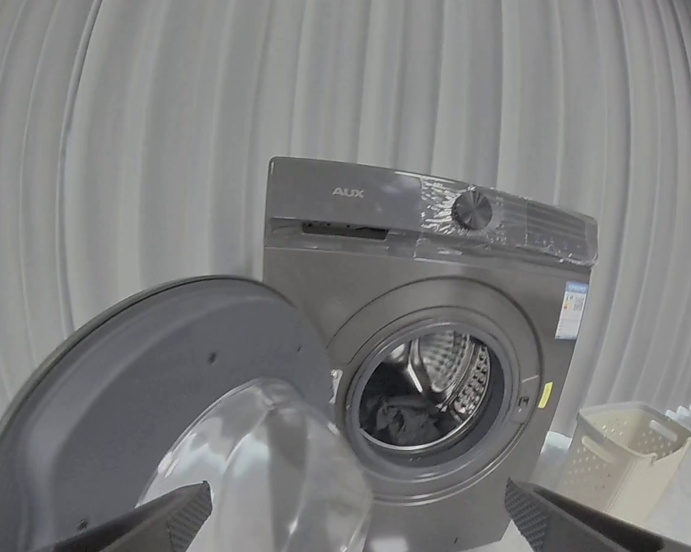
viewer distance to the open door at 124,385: 13.1 cm
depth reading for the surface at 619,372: 105.8 cm
